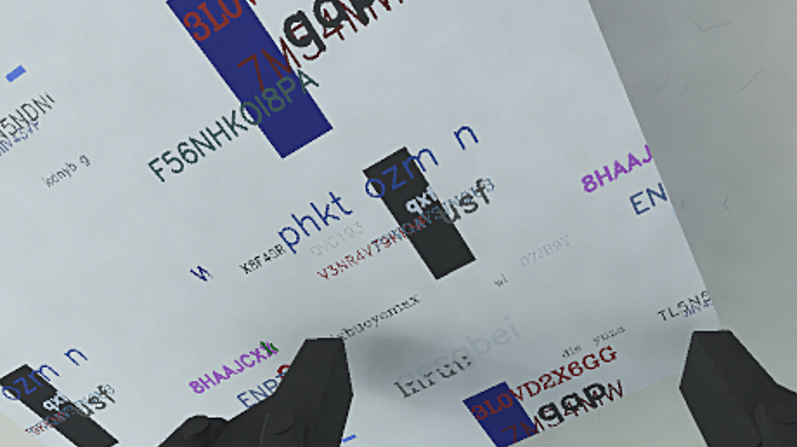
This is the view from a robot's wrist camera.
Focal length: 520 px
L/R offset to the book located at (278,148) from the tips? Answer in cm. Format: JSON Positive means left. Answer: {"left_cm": 4.9}
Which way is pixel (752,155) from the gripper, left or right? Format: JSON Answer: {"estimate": "right"}
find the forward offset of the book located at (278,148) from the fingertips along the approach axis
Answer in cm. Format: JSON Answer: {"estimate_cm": 0.8}
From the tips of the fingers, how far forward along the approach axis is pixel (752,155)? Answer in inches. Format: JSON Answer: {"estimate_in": 1.7}
